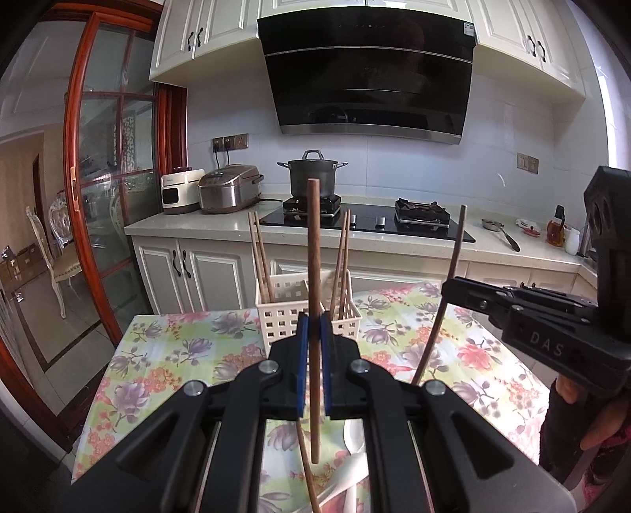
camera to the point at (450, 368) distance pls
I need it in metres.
0.356 m.
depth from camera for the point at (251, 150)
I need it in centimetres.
127.4 cm.
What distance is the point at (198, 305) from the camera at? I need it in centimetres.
104.8 cm.
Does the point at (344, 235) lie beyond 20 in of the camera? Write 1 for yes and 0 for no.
0
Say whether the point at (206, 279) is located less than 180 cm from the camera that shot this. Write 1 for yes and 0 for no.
1
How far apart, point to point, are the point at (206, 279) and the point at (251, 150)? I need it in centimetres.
78.4 cm.
